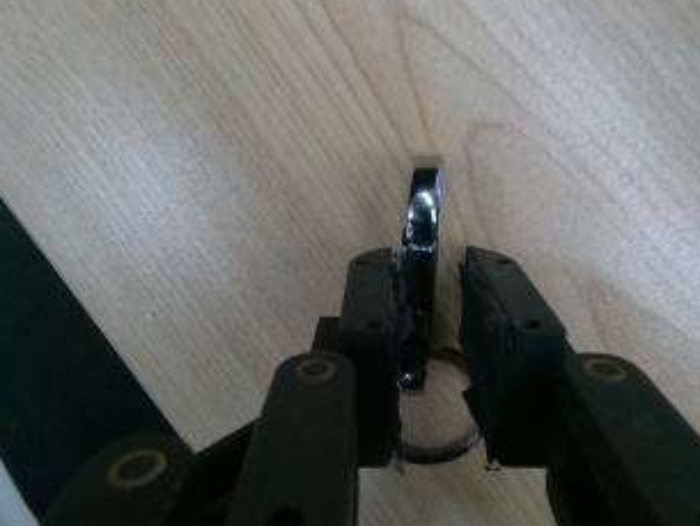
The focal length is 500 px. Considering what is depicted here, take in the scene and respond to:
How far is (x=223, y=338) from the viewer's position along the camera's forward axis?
4.82 inches

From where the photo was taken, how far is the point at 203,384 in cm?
12.5

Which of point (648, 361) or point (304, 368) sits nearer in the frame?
point (304, 368)

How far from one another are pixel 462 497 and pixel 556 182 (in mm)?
77

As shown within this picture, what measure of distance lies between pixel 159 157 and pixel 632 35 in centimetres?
10.7

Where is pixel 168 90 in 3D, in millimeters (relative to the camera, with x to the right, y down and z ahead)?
(-41, -40, 117)

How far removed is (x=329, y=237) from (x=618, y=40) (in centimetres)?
7.4

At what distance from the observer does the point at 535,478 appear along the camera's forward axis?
0.114 m

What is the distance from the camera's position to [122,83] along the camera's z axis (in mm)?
119

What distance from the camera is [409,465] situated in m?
0.119

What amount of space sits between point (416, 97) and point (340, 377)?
6.8 cm

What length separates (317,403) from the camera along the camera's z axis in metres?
0.062

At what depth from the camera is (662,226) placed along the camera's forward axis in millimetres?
102

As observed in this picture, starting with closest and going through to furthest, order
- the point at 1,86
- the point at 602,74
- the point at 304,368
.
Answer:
the point at 304,368
the point at 602,74
the point at 1,86

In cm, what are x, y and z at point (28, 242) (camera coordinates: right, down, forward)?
(-7.9, -0.5, 12.9)

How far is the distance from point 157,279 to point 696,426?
0.425 ft

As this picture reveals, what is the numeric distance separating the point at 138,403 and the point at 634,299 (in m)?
0.121

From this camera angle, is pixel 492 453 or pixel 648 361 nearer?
pixel 492 453

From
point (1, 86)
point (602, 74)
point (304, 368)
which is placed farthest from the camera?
point (1, 86)

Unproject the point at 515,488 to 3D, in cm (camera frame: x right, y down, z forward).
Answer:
(3.9, 5.3, 11.5)

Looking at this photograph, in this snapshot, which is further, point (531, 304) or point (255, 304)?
point (255, 304)

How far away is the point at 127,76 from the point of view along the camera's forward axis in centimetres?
11.9

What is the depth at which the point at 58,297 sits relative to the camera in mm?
130
